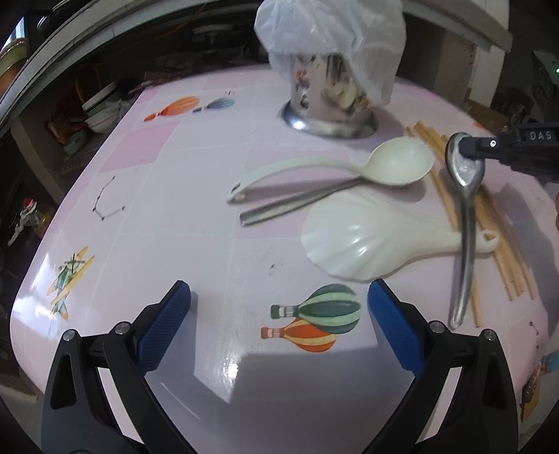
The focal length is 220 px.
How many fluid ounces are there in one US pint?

16 fluid ounces

Distance of the white shell-shaped rice paddle @ (356, 240) from the lens (cm)? Use a full sentence.

The white shell-shaped rice paddle @ (356, 240) appears at a camera distance of 12.9 cm.

I'd like to know the distance between the pink tablecloth @ (170, 244) and the white shell-shaped rice paddle @ (356, 240). [cm] Use a full sentence.

The distance from the pink tablecloth @ (170, 244) to the white shell-shaped rice paddle @ (356, 240) is 12.4 cm.

If you measured straight from the steel utensil holder @ (328, 101) to pixel (112, 221) with a ruler, what would you get (cm)? Use a full sentence.

The direct distance between the steel utensil holder @ (328, 101) and pixel (112, 221) works out to 23.5 cm.

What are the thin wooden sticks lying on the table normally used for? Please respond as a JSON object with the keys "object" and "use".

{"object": "chopsticks", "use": "picking up and eating food"}

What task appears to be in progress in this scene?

Kitchen utensils on a table appear to be being picked up and sorted by a gripper.

Depth to the pink tablecloth @ (170, 244), please. [cm] Use a full sentence.

Seen from the camera, the pink tablecloth @ (170, 244) lies at a depth of 14.1 cm.

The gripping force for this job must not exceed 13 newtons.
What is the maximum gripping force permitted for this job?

13 newtons

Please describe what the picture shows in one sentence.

The picture shows a gripper's dark fingertips above a pale table decorated with printed balloons, on which several utensils lie near a shiny metal container partly covered by a white plastic bag.

